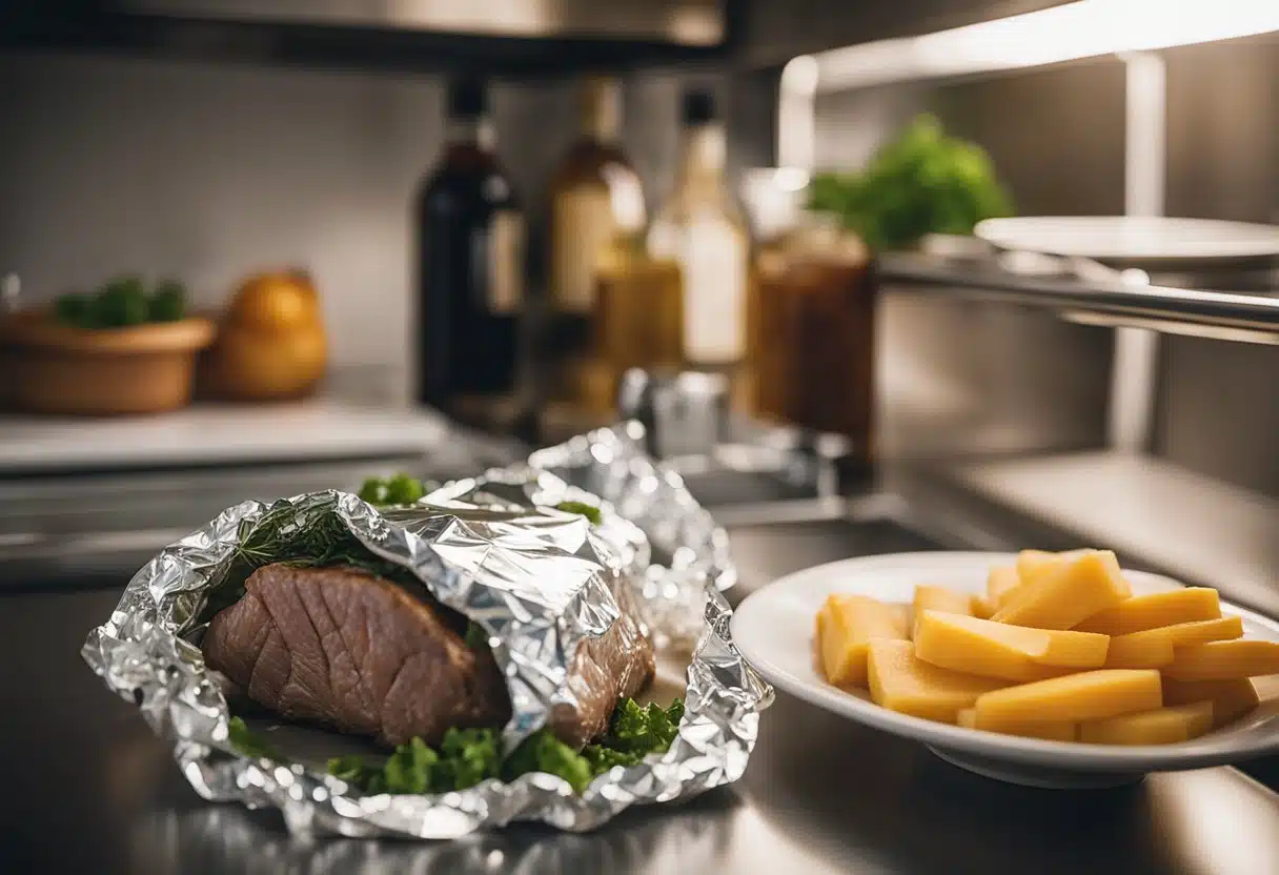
How long is the condiment bottle label at pixel 714,291 from one end to the other in meters? Leave out the unit.
=> 0.114
Let me know the length of the green herb sprig at pixel 528,757. [meters] Leave out the unit.
=> 0.152
How long does the roasted meat measure from end to end in meters? Leave out the unit.
=> 0.197
Which sits further from the lens, the condiment bottle label at pixel 714,291 or the green herb sprig at pixel 528,757?
=> condiment bottle label
